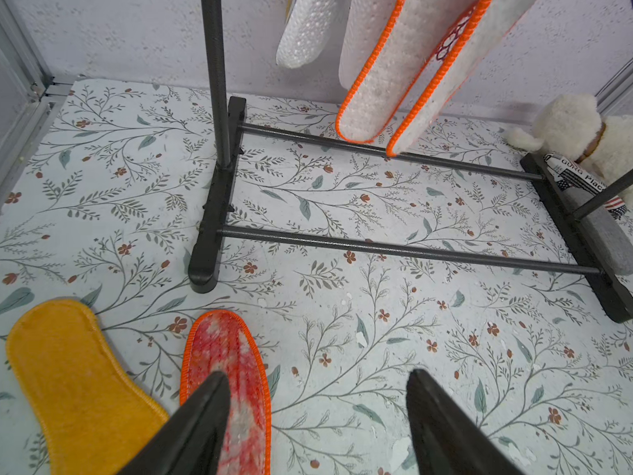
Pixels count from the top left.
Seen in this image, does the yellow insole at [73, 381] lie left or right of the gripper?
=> left
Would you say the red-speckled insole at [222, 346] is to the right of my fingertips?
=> no
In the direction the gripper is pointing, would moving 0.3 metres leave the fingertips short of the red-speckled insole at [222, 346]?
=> no
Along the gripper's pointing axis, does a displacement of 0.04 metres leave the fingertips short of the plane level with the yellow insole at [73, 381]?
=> yes
